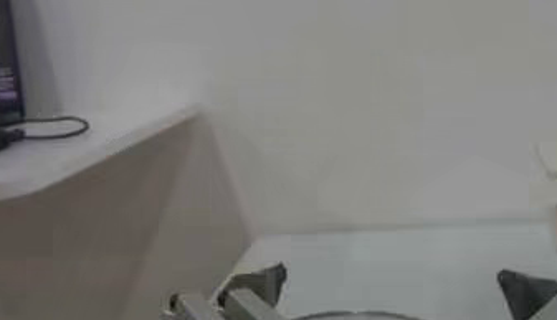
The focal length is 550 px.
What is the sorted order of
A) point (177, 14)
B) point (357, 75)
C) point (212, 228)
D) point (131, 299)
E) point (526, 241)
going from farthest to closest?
1. point (131, 299)
2. point (212, 228)
3. point (177, 14)
4. point (357, 75)
5. point (526, 241)

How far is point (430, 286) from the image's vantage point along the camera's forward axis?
23.64 inches

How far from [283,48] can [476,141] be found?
0.962ft

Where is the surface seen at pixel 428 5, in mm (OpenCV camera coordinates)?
(195, -200, 678)

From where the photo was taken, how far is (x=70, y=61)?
85.8cm

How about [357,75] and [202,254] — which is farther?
[202,254]

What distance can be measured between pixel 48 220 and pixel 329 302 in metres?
0.536

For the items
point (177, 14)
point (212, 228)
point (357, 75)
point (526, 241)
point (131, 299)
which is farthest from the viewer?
point (131, 299)

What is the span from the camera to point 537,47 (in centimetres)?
64.8

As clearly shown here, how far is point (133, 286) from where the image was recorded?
93.4 centimetres

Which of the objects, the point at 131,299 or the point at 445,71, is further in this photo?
the point at 131,299

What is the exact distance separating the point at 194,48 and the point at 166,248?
31.8 cm

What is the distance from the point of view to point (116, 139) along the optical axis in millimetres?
638

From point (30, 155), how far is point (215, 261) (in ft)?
1.176

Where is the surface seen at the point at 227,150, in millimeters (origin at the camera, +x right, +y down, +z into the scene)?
(-71, -14, 822)

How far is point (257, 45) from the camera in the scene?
2.507ft

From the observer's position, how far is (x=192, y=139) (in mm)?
833

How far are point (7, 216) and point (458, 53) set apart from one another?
2.497 feet

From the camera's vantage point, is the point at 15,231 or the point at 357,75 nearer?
the point at 357,75

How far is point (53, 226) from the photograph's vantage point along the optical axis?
94.7 cm

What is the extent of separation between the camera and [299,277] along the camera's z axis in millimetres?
687

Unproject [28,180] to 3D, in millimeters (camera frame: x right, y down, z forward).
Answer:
(-214, 17, 517)

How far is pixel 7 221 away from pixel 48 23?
0.337 metres
